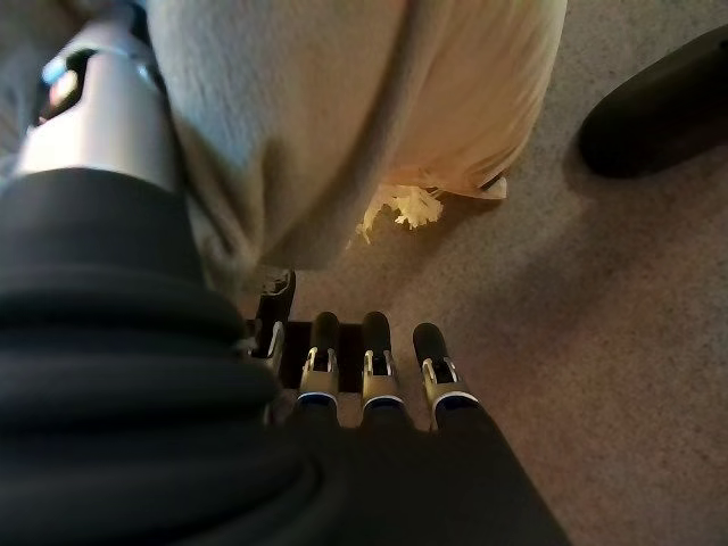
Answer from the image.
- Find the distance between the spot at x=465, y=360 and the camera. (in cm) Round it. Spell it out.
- Thirty-two centimetres
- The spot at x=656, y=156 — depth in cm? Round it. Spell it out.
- Twenty-four centimetres
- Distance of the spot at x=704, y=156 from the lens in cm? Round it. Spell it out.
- Twenty-four centimetres
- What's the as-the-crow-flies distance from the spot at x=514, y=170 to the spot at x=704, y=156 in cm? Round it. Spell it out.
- Thirteen centimetres
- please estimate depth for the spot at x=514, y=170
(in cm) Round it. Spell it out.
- Thirty centimetres
